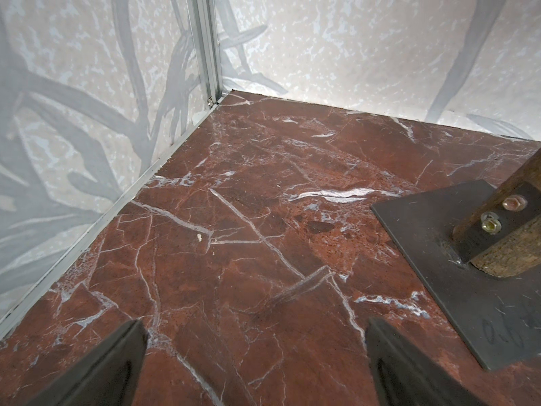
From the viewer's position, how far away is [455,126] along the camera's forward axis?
38.9cm

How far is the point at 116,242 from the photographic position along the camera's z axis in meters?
0.212

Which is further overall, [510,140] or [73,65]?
[510,140]

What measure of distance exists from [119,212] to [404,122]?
16.15 inches

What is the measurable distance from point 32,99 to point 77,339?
0.670ft

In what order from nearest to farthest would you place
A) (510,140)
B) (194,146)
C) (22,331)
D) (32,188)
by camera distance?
(22,331)
(32,188)
(194,146)
(510,140)

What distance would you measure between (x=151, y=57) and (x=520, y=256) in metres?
0.441

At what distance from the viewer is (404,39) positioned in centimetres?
33.5

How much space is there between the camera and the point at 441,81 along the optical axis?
1.170 feet

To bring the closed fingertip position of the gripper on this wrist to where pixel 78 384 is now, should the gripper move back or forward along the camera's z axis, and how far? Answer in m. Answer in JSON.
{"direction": "back", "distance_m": 0.036}

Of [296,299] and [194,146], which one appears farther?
[194,146]

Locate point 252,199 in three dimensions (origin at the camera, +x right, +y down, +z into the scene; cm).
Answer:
(-2.1, -0.4, 25.5)

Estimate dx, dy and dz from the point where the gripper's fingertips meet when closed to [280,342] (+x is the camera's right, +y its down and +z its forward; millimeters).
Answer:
(14, 47, 74)

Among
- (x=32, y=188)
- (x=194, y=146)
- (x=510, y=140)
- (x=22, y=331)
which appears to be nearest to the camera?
(x=22, y=331)

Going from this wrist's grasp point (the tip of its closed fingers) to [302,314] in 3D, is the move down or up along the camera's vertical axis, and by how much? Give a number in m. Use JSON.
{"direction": "down", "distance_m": 0.032}

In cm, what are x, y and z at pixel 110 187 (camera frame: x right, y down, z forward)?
(-21.9, -2.0, 29.3)

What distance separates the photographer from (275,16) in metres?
0.357

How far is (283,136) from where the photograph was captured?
0.332 metres

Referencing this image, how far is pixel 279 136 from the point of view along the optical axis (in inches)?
13.05

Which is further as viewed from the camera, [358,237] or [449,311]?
[358,237]

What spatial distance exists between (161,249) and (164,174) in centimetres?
10.2

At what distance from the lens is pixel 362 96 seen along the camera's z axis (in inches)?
15.78

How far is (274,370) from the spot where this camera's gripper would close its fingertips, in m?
0.087

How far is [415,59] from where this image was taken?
34.8cm

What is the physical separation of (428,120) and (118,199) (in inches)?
19.65

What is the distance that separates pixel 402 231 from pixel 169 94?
0.375m

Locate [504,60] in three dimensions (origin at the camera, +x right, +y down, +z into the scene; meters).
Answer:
(0.307, -0.177, 0.323)
